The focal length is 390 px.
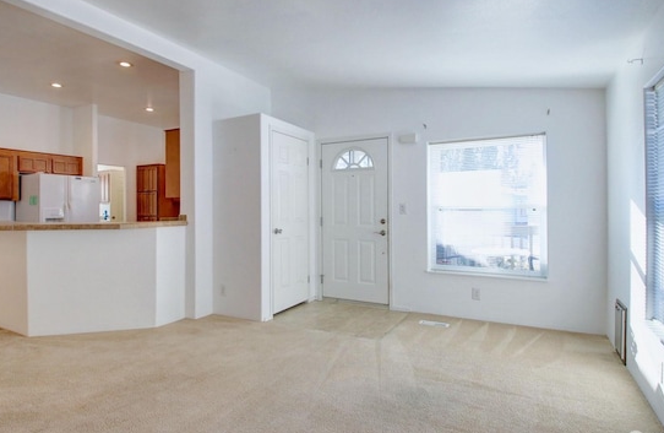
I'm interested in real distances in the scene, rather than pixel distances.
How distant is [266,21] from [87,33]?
153 cm

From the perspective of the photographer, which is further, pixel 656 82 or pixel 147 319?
pixel 147 319

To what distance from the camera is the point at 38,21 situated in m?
3.22

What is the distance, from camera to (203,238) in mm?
4154

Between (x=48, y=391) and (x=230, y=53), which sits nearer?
(x=48, y=391)

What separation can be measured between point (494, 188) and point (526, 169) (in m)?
0.35

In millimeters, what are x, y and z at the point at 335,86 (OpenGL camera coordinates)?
(33, 1536, -4521)

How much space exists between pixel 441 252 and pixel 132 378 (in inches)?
126

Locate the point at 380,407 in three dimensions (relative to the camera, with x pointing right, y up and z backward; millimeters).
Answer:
(281, -1117, -2306)

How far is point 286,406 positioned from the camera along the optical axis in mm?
2300

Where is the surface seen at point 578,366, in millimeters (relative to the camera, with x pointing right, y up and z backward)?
(1831, -1106, -2944)

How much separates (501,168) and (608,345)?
1825 millimetres

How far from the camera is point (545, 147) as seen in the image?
3785mm

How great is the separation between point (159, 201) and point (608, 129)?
22.0 feet

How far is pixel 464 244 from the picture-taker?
4.25 meters

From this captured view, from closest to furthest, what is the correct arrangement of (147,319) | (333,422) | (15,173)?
(333,422), (147,319), (15,173)

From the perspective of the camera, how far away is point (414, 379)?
2.69 m

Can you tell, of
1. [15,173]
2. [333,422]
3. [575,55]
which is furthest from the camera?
[15,173]

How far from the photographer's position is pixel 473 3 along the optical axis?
2343 millimetres

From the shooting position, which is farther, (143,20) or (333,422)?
(143,20)

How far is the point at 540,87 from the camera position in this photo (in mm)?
3758

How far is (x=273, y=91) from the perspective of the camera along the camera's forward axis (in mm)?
5149

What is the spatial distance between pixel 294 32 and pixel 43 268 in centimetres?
305
